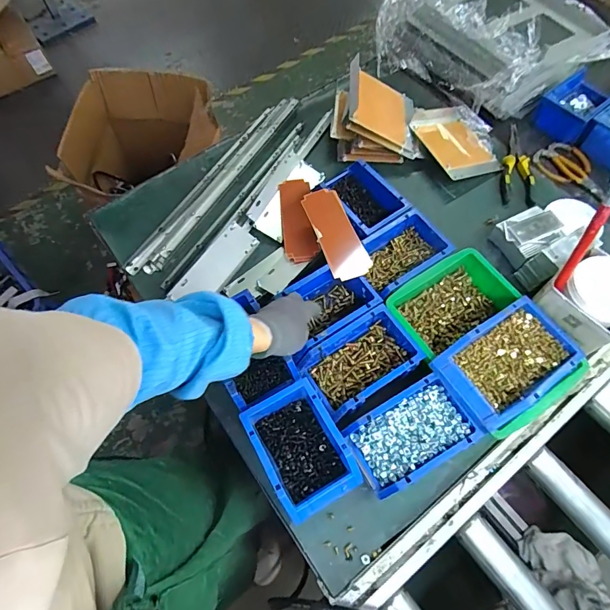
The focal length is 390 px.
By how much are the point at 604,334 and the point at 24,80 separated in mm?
2388

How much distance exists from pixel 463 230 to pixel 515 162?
0.176m

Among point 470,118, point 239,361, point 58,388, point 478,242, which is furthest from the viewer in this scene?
point 470,118

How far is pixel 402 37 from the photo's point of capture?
2.793 ft

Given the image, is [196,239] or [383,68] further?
[383,68]

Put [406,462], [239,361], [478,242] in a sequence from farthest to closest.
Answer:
[478,242]
[406,462]
[239,361]

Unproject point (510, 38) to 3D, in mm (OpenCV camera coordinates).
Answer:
(383, -496, 729)

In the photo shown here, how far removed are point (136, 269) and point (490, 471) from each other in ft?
2.159

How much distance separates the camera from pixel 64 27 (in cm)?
195.1

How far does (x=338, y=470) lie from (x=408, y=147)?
1.941 feet

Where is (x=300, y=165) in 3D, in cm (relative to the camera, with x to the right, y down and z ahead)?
(-1.0, -27.4, 76.9)

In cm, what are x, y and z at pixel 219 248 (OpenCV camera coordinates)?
(-15.1, -10.0, 68.7)

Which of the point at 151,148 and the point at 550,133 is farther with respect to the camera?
the point at 151,148

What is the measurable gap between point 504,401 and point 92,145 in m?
1.520

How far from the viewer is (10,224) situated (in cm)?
156.8

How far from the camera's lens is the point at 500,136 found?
795mm

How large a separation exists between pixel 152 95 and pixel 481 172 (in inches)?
45.03

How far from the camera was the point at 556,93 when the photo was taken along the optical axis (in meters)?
0.801

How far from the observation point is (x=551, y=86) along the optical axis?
79.5cm

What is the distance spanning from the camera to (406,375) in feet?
1.811

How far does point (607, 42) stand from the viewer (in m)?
0.814

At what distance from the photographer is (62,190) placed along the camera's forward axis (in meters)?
1.611
